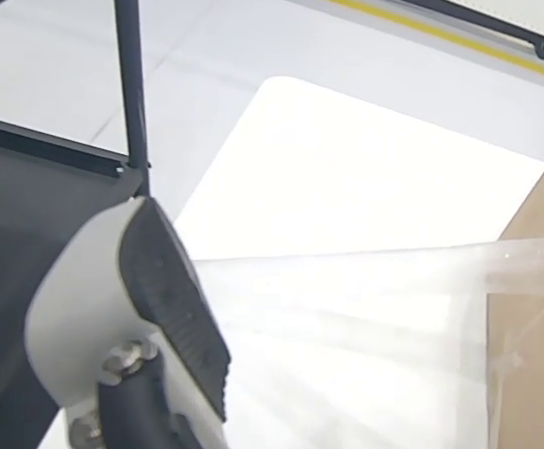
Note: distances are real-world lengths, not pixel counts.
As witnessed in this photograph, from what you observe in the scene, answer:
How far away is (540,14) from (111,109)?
1.929 metres

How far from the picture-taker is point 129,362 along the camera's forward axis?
0.294ft

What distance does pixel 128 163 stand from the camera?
29.37 inches

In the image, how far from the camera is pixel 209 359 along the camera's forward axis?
0.365 feet

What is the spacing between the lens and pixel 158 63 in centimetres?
165.8

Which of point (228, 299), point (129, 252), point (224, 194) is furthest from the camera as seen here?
point (224, 194)

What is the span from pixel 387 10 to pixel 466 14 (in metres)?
0.387

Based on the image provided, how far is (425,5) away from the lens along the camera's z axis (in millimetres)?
2197

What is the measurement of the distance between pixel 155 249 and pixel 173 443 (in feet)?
0.142

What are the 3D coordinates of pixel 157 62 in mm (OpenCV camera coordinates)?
(-360, -517, 1659)

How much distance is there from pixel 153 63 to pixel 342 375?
5.012 ft

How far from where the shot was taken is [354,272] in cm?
37.5

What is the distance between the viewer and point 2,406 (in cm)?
55.5

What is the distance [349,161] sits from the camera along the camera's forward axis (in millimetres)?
461

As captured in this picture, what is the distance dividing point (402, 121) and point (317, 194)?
0.163 meters

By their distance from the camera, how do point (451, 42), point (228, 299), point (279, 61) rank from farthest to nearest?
point (451, 42) → point (279, 61) → point (228, 299)

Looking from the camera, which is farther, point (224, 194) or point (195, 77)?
point (195, 77)

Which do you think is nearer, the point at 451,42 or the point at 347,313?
the point at 347,313

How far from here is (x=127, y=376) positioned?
87 mm

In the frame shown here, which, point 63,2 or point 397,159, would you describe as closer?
point 397,159

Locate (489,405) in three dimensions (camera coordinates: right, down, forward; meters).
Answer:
(0.144, 0.124, 0.303)

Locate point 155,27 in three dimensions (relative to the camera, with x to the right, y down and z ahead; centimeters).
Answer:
(-39.8, -68.2, 179.3)

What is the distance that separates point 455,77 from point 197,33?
1.037 metres
